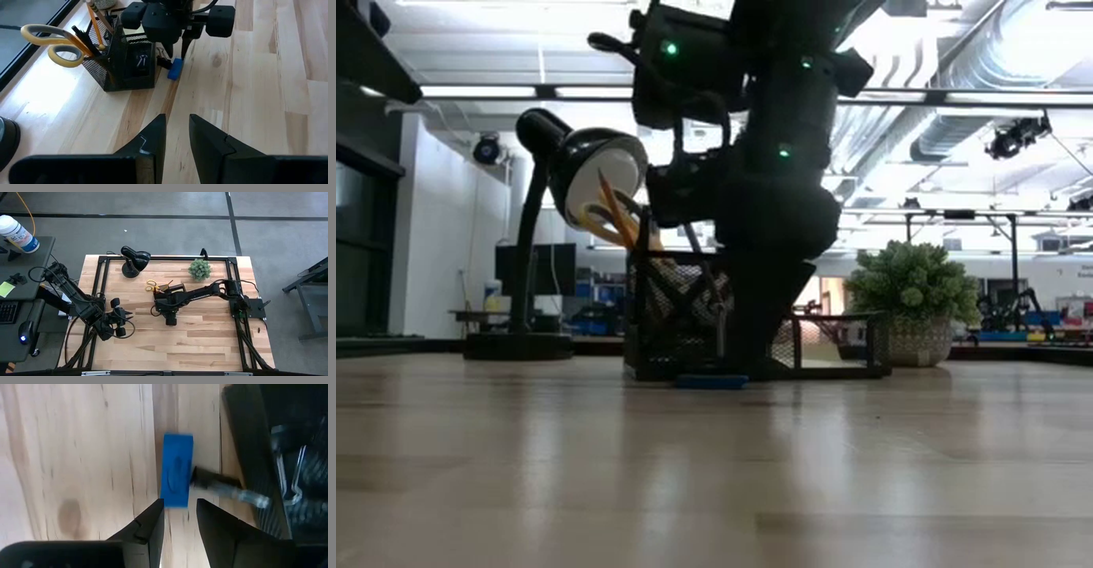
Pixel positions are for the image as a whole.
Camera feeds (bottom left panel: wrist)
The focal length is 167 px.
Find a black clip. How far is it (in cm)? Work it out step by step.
Pixel: (205, 478)
Edges: (192, 475), (272, 501)
Span in pixels = sqrt((272 - 192)**2 + (501 - 475)**2) = 84 px
True span ~ 5.4 cm
Distance from the camera = focal length * true span / span in pixels = 167 * 5.4 / 84 = 10.7 cm
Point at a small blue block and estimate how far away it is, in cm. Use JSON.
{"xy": [176, 469], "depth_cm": 10.9}
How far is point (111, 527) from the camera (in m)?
0.121
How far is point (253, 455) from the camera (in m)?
0.104
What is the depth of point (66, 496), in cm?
11.7
